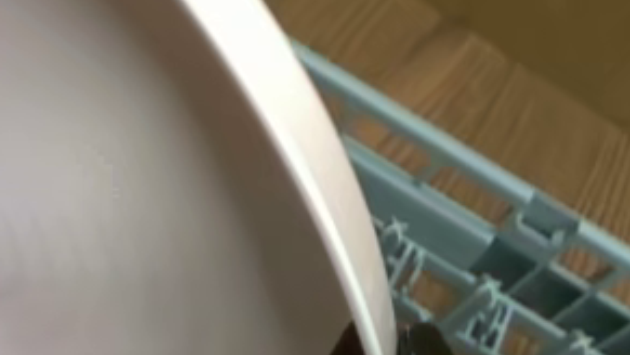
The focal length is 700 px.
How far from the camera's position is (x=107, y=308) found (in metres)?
0.144

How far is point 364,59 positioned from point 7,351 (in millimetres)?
381

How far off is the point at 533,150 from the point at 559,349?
0.644 ft

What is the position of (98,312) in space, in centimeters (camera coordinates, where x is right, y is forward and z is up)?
(-4.2, 14.6, -2.6)

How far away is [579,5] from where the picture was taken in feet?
1.592

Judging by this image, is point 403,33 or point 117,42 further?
point 403,33

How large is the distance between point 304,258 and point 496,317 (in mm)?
326

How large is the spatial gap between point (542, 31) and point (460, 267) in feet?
0.700

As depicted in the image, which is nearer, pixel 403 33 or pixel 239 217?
pixel 239 217

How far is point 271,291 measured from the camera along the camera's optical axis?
114 mm

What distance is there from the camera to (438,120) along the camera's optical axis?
49.9cm

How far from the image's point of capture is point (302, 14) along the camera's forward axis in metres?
0.518

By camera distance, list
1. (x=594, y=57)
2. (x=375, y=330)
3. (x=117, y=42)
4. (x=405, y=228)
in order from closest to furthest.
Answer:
(x=375, y=330), (x=117, y=42), (x=405, y=228), (x=594, y=57)

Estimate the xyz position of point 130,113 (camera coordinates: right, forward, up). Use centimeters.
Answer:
(-2.8, 11.1, 1.0)

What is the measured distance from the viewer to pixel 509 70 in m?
0.542

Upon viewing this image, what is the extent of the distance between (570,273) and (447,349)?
32.1 cm

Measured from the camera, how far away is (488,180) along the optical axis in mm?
359

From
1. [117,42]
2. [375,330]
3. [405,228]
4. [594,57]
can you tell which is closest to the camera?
[375,330]

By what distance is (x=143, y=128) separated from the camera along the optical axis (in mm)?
112

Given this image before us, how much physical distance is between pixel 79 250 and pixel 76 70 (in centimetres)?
4.1

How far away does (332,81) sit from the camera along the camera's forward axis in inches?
14.34

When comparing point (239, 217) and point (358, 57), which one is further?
point (358, 57)

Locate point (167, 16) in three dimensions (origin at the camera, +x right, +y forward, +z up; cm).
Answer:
(-1.8, 8.9, 2.0)
